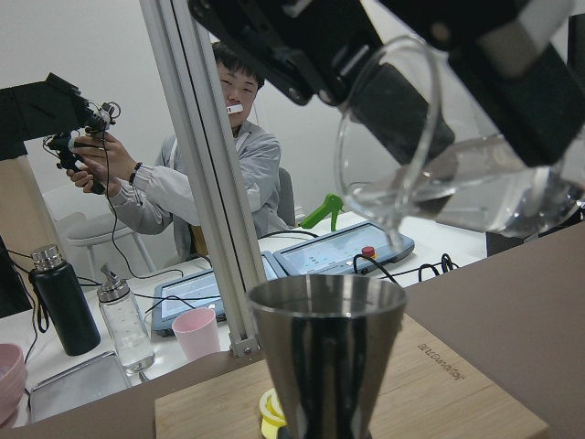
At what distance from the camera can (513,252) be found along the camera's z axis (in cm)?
69.2

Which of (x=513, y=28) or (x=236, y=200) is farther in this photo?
(x=236, y=200)

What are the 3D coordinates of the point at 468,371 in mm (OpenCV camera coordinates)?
(181, 155, 438)

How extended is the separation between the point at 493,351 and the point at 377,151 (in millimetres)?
377

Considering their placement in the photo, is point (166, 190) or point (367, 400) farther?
point (166, 190)

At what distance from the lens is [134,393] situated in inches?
21.13

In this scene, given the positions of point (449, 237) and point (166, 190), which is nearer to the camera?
point (449, 237)

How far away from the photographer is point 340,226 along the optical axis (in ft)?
4.01

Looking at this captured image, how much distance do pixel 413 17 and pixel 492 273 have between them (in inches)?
23.25

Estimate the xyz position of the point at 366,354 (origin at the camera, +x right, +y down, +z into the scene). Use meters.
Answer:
(0.041, 0.074, 0.236)

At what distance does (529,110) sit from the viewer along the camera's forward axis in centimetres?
14.5

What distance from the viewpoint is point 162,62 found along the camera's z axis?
452 mm

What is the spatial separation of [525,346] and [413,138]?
392 millimetres

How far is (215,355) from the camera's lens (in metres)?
0.57

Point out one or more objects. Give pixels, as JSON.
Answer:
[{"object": "handheld controller", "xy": [69, 144]}]

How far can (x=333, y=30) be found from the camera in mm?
197

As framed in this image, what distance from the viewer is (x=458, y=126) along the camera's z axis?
18.4 centimetres

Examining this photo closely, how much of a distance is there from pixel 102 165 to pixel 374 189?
3.240ft
